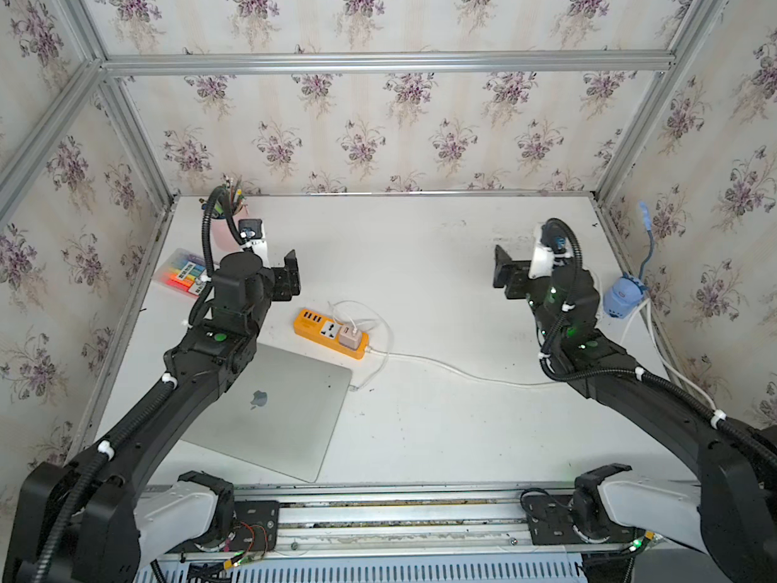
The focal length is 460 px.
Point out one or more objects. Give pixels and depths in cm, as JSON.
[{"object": "aluminium mounting rail", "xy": [246, 523], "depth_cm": 73.4}]
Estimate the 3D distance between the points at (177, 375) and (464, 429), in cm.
54.1
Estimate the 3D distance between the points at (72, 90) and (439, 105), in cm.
74.6
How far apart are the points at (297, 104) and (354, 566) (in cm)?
90.1
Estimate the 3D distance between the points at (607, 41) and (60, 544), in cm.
116.0
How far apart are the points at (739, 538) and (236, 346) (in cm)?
55.1
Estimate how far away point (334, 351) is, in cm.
93.5
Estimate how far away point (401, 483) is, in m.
0.790
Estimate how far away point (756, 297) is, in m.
0.806
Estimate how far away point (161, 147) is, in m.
1.128
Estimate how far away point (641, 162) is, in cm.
112.6
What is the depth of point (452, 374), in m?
0.899
